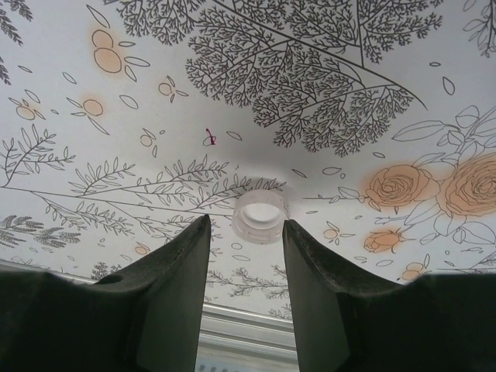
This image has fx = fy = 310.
Is the white bottle cap at (260, 215) less than 3 centimetres from the gripper's fingertips? Yes or no?
Yes.
